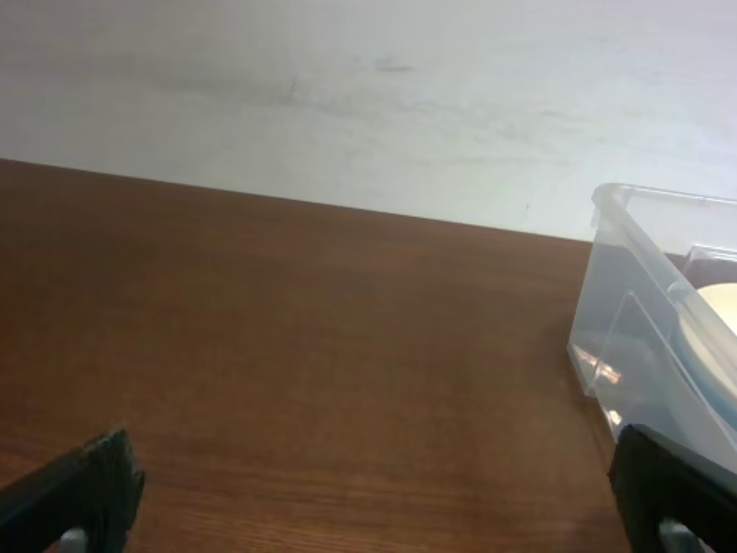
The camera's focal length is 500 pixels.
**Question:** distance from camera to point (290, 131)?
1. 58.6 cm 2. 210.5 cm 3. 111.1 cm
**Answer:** 1

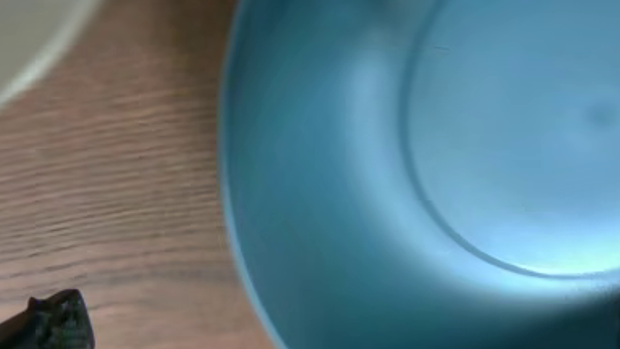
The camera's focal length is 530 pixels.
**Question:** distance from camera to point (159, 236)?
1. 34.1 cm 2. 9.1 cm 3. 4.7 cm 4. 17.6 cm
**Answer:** 4

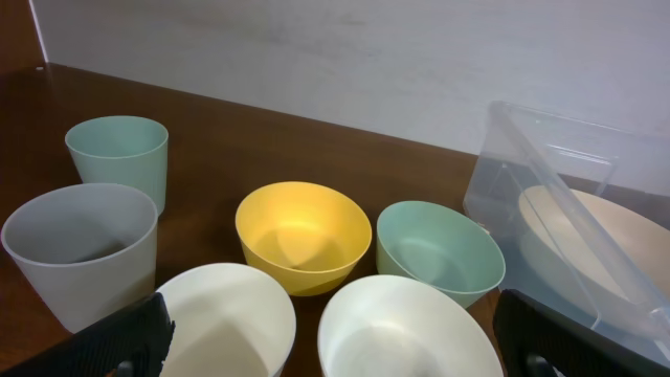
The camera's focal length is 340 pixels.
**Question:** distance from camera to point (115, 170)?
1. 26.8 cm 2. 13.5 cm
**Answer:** 1

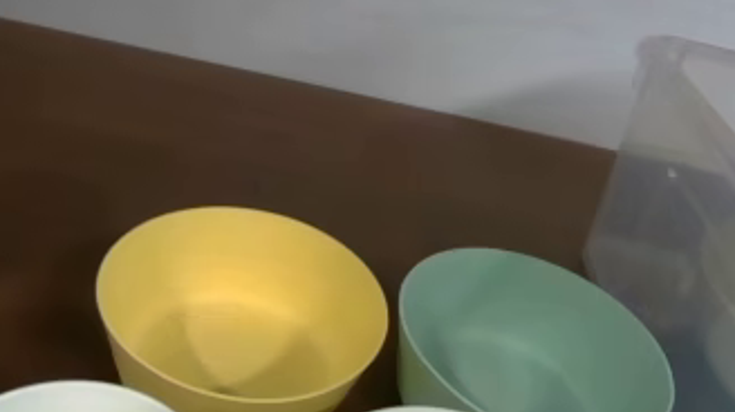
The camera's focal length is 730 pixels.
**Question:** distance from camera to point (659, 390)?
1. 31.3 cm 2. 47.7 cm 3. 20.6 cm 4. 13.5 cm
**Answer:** 1

